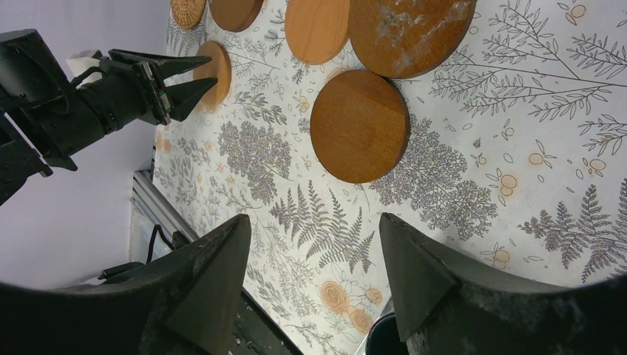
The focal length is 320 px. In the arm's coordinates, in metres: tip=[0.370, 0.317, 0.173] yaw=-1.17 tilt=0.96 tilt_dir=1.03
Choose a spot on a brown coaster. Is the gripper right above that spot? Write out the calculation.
Brown coaster: pixel (360, 115)
Going straight down, the gripper lands at: (442, 179)
Error right in the picture ~ -0.076 m
Error up in the picture ~ 0.057 m
Picture right, in the arm's axes = (cos(yaw), sin(yaw)) = (cos(-1.17), sin(-1.17)) = (0.390, -0.921)
Picture up, in the arm's axes = (-sin(yaw), cos(yaw)) = (0.921, 0.390)
Move = error right * picture right + error up * picture up = -0.076 * (0.390, -0.921) + 0.057 * (0.921, 0.390) = (0.023, 0.092) m
Target = tip + move = (0.370, 0.317) + (0.023, 0.092) = (0.393, 0.409) m
Length of the move = sqrt(0.023**2 + 0.092**2) = 0.095 m
Lined up (within 0.02 m)? 0.095 >= 0.02, so no
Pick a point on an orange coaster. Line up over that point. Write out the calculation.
Orange coaster: pixel (316, 18)
Going straight down, the gripper lands at: (442, 179)
Error right in the picture ~ -0.129 m
Error up in the picture ~ 0.156 m
Picture right, in the arm's axes = (cos(yaw), sin(yaw)) = (cos(-1.17), sin(-1.17)) = (0.390, -0.921)
Picture up, in the arm's axes = (-sin(yaw), cos(yaw)) = (0.921, 0.390)
Move = error right * picture right + error up * picture up = -0.129 * (0.390, -0.921) + 0.156 * (0.921, 0.390) = (0.093, 0.180) m
Target = tip + move = (0.370, 0.317) + (0.093, 0.180) = (0.463, 0.497) m
Length of the move = sqrt(0.093**2 + 0.180**2) = 0.203 m
Lined up before moving (within 0.02 m)? 0.203 >= 0.02, so no
